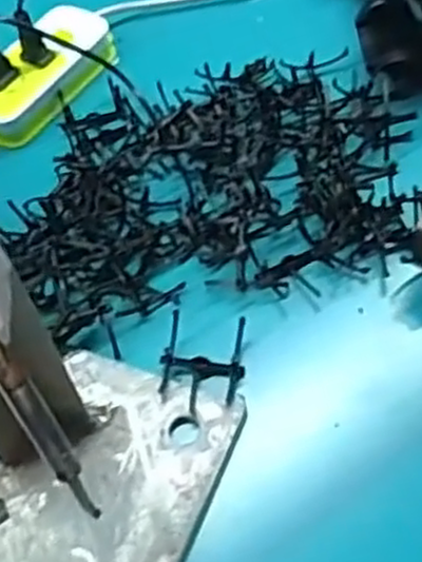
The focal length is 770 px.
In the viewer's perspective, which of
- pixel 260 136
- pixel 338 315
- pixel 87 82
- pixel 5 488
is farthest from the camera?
pixel 87 82

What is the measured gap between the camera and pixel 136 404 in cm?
45.9

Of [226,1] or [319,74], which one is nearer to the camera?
[319,74]

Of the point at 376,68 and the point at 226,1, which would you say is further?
the point at 226,1

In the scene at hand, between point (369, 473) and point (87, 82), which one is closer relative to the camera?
point (369, 473)

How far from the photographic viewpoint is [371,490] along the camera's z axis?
437 millimetres

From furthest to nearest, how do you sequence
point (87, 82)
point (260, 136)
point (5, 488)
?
point (87, 82), point (260, 136), point (5, 488)

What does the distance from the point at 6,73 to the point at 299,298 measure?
0.971 ft

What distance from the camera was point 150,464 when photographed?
0.437 metres

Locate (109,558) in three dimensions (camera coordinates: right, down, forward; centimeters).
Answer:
(-5.4, 14.7, 40.7)

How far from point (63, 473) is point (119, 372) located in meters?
0.149

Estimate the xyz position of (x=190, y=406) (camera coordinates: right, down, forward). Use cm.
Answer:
(-1.2, 7.4, 45.5)

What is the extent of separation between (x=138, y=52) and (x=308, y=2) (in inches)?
5.81

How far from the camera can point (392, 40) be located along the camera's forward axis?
0.579 m

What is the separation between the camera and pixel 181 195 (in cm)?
55.7

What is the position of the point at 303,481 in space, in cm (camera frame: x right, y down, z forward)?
(5.3, 11.5, 44.1)

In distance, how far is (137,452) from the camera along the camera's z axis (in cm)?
44.1

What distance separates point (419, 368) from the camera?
0.465m

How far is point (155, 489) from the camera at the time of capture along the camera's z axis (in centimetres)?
42.7

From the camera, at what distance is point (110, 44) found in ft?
2.130

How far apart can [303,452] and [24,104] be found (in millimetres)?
339

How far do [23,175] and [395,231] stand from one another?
27.8cm

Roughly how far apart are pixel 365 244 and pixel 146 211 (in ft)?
0.506
